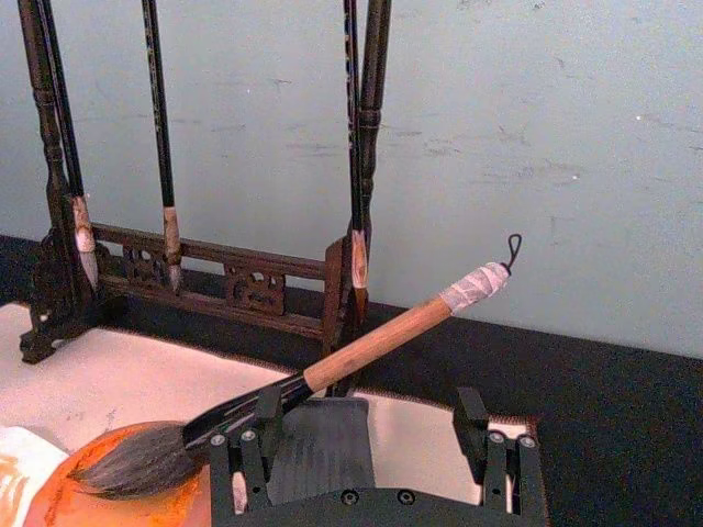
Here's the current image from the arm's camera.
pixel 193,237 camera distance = 525 millimetres
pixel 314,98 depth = 419 millimetres
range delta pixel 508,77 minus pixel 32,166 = -194 millimetres
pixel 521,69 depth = 360 millimetres
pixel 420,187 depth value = 421 millimetres
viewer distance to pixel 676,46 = 325 millimetres
